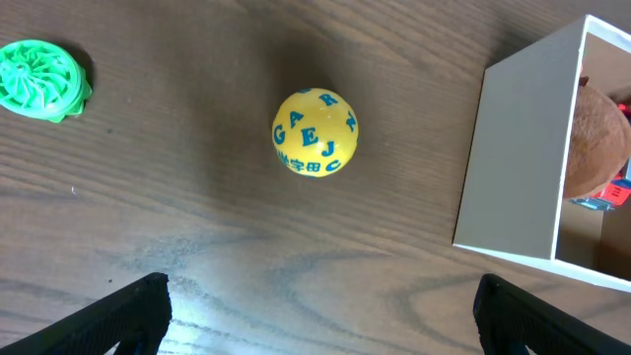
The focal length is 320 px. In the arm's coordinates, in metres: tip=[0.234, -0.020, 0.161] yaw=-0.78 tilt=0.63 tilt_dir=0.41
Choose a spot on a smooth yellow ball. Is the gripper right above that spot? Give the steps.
Smooth yellow ball: pixel (314, 127)
Going straight down, the gripper lands at: (259, 242)
Offset right in the picture ≈ 0.027 m
Offset up in the picture ≈ 0.081 m
Picture right, in the arm's axes = (cos(yaw), sin(yaw)) = (cos(-0.78), sin(-0.78)) = (0.711, -0.703)
Picture up, in the arm's axes = (-sin(yaw), cos(yaw)) = (0.703, 0.711)
Move = offset right × picture right + offset up × picture up = 0.027 × (0.711, -0.703) + 0.081 × (0.703, 0.711) = (0.076, 0.039) m
New position = tip + move = (0.234, -0.020) + (0.076, 0.039) = (0.310, 0.019) m
Distance to move = √(0.076² + 0.039²) = 0.085 m
Lined up (within 0.02 m)? 0.085 ≥ 0.02, so no
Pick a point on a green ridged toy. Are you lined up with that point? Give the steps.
Green ridged toy: pixel (44, 88)
Going straight down, the gripper lands at: (259, 242)
Offset right in the picture ≈ -0.148 m
Offset up in the picture ≈ 0.104 m
Picture right, in the arm's axes = (cos(yaw), sin(yaw)) = (cos(-0.78), sin(-0.78)) = (0.711, -0.703)
Picture up, in the arm's axes = (-sin(yaw), cos(yaw)) = (0.703, 0.711)
Move = offset right × picture right + offset up × picture up = -0.148 × (0.711, -0.703) + 0.104 × (0.703, 0.711) = (-0.032, 0.178) m
New position = tip + move = (0.234, -0.020) + (-0.032, 0.178) = (0.202, 0.158) m
Distance to move = √((-0.032)² + 0.178²) = 0.181 m
Lined up (within 0.02 m)? 0.181 ≥ 0.02, so no
